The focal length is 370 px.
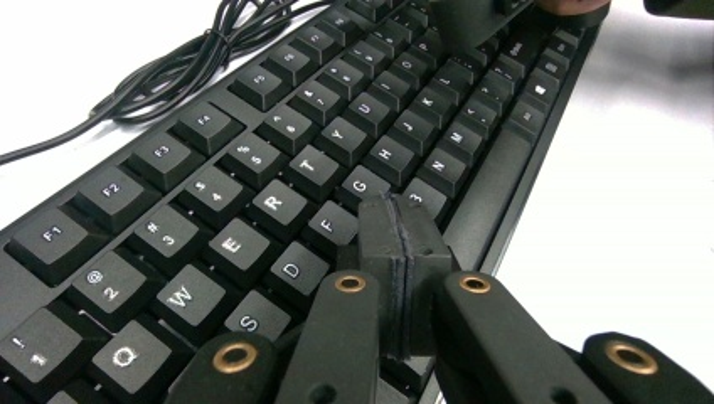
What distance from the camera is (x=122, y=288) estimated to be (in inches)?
3.81

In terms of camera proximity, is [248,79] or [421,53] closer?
[248,79]

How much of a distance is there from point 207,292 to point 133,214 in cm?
3.5

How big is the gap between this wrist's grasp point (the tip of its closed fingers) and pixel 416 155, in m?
0.042

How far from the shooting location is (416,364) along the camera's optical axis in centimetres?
9.9

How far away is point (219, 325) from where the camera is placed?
3.96 inches

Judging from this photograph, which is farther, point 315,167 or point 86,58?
point 86,58

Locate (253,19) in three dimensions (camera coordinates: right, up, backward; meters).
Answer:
(-0.053, 0.094, -0.187)

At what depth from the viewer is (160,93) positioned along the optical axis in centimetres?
14.6

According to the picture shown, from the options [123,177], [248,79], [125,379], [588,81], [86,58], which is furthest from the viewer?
[588,81]

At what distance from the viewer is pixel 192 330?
3.78 inches

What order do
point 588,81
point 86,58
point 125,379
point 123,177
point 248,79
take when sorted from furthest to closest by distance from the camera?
point 588,81 → point 86,58 → point 248,79 → point 123,177 → point 125,379

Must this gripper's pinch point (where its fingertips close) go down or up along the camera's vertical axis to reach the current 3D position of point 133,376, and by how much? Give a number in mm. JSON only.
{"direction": "down", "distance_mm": 35}

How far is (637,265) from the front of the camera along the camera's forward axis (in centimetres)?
15.7

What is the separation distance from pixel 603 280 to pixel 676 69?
194mm

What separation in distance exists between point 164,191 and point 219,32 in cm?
9.2

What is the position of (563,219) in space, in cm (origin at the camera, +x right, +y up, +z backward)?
(9.2, -0.8, -16.2)

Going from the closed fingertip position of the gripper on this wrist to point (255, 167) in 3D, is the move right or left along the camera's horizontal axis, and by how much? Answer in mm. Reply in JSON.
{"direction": "left", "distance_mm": 44}

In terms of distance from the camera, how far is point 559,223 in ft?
0.527

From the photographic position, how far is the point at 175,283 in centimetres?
10.1

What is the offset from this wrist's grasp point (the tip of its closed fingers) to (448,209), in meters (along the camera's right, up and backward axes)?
(0.025, 0.005, -0.025)

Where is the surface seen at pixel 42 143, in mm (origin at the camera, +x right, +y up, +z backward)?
(-110, 20, -127)

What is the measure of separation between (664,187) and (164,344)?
0.230m

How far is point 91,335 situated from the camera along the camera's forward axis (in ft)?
0.298

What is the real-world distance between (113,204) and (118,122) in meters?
0.059

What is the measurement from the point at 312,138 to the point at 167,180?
5.3 cm
